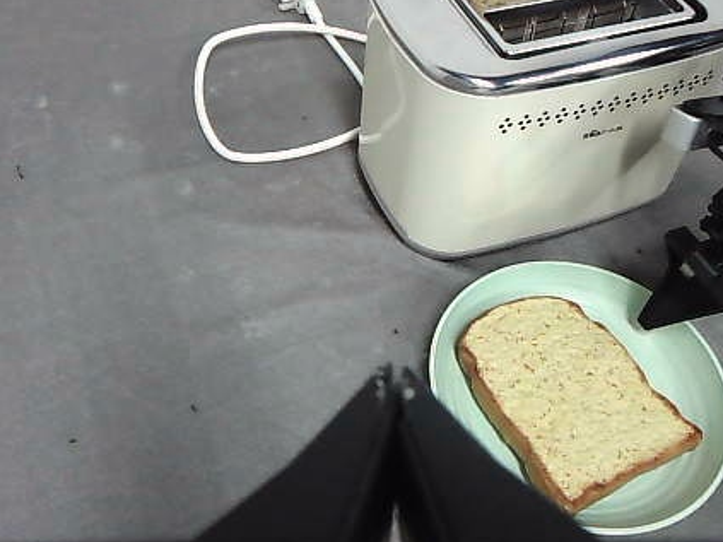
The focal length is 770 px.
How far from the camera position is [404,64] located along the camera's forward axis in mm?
479

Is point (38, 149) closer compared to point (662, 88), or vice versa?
point (662, 88)

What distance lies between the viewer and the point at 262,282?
57.2 centimetres

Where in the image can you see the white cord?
(200, 86)

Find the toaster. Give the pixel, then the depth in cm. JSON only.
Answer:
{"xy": [518, 153], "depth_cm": 49.8}

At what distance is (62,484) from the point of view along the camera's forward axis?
0.474 metres

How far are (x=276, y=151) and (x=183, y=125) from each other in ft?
0.276

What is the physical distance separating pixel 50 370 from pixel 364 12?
472 millimetres

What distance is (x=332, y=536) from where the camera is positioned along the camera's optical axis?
0.081 m

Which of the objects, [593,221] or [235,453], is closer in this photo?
[235,453]

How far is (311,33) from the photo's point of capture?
0.763 metres

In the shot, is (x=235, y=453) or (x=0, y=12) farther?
(x=0, y=12)

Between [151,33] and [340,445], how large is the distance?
72.1 centimetres

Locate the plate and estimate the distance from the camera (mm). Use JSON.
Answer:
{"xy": [689, 358], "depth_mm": 509}

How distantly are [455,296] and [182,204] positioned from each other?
0.227 m

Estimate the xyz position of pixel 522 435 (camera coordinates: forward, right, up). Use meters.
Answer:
(0.470, 0.097, -0.099)

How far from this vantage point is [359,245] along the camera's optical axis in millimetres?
598

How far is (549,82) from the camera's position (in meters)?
0.457

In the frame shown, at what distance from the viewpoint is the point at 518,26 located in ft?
1.615

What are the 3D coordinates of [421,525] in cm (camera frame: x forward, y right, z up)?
(9.7, 0.7, -3.1)
